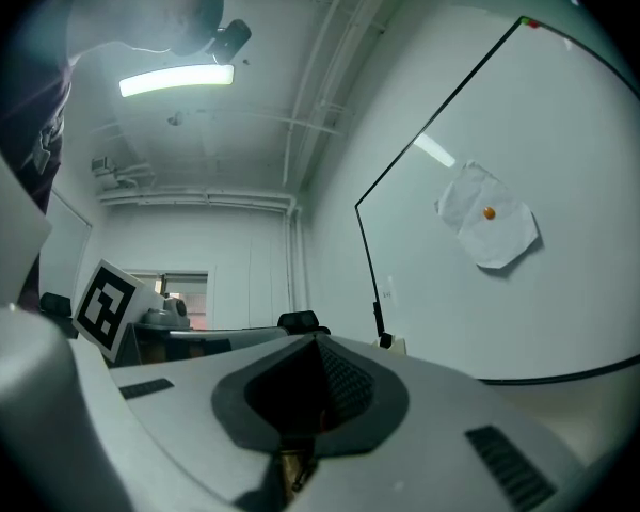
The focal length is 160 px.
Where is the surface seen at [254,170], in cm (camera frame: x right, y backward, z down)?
(-113.6, -249.3, -150.0)

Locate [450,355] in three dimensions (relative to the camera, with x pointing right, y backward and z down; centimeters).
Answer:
(43.1, -39.8, 32.7)

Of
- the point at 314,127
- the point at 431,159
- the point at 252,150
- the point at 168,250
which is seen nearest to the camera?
the point at 431,159

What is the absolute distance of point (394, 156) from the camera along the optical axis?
101.9 cm

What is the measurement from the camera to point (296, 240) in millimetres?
2523

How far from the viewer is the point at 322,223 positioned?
226.2 centimetres

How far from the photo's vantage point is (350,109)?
1.520 metres

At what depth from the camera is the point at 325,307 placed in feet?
6.872

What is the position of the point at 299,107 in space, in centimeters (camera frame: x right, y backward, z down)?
(-26.0, -166.6, -196.2)

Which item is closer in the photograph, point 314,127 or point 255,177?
point 314,127

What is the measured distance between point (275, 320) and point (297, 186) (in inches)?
88.84

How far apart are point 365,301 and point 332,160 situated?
1831 millimetres

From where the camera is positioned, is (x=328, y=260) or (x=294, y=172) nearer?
(x=328, y=260)

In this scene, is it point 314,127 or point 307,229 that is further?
point 307,229

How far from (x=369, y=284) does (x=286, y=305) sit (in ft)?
4.198

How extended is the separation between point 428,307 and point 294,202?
2.184 m

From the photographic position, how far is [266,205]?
232.9cm

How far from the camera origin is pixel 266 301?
2057 mm

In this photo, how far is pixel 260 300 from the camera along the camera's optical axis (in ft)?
6.694

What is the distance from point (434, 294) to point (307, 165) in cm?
274.2

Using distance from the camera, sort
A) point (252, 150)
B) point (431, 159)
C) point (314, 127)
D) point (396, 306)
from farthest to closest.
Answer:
point (252, 150) > point (314, 127) > point (396, 306) > point (431, 159)

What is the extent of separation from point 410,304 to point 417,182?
1.573ft

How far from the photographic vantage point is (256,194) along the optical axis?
212.4 centimetres
